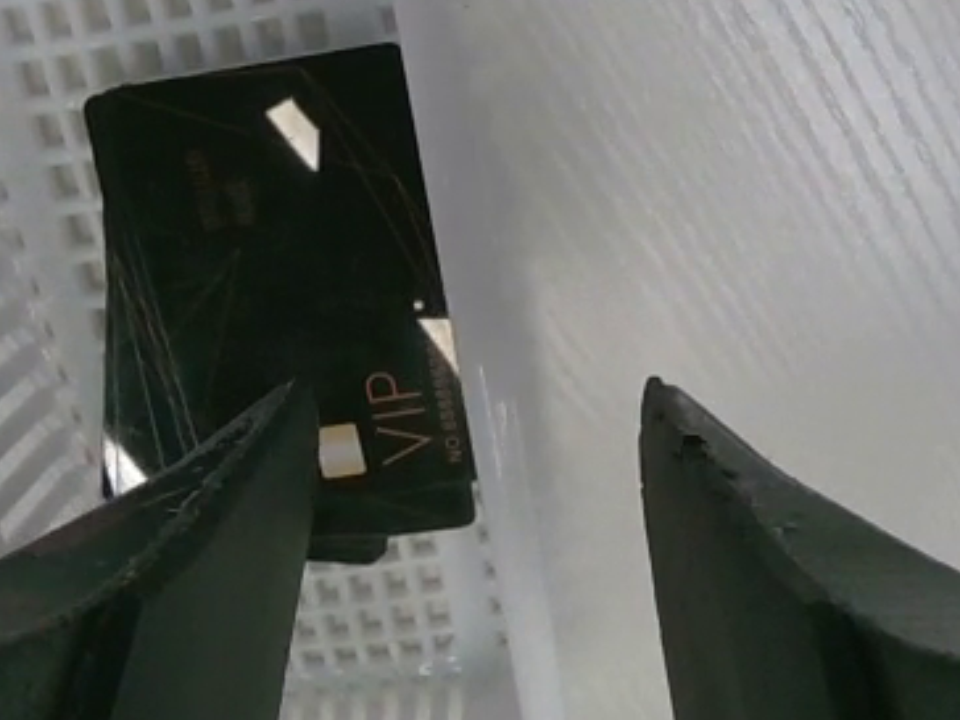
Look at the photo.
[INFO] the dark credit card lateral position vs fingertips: Left: 0.038 m.
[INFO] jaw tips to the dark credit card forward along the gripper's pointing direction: 0.042 m.
